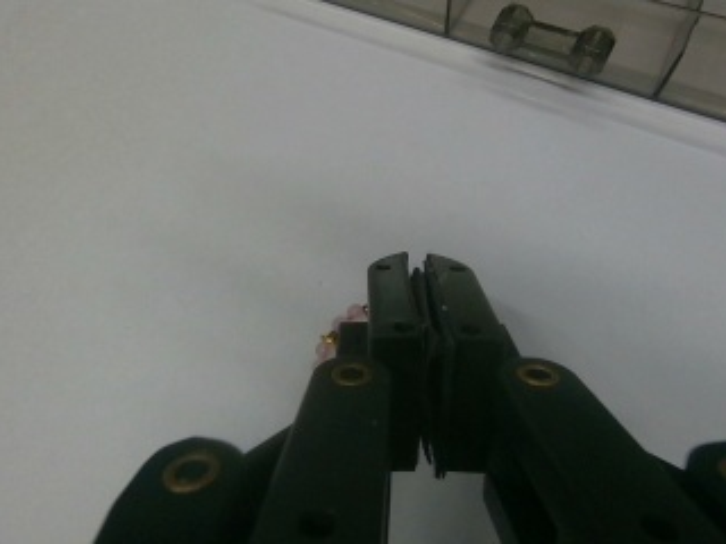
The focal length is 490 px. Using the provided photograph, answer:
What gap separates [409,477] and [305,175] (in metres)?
0.090

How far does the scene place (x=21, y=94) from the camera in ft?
0.567

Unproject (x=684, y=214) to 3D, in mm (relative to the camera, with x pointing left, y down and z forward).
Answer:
(-90, -16, 137)

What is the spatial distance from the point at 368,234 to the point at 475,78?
0.230 ft

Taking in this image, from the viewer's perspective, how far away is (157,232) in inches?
5.66

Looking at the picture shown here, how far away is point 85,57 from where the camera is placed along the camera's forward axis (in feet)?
0.590

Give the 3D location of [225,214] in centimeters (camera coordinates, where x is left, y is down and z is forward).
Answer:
(4.0, -1.7, 14.5)

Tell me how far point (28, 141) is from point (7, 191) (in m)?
0.020

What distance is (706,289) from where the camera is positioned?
0.127 m

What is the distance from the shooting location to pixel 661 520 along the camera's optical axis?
0.047 metres

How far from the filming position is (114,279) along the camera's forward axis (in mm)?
138

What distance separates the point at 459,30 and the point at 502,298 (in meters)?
0.097

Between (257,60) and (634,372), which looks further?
(257,60)

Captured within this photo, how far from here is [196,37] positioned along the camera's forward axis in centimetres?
18.2

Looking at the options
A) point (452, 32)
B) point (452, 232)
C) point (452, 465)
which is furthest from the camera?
point (452, 32)

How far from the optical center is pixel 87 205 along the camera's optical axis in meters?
0.150

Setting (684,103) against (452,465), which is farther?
(684,103)

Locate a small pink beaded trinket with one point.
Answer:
(330,341)
